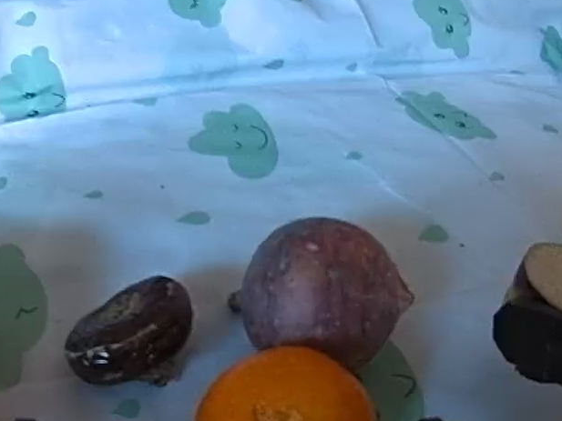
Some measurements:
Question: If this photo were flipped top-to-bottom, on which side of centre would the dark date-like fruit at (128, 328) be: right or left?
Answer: left

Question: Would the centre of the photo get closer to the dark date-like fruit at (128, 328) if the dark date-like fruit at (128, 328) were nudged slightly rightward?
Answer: yes

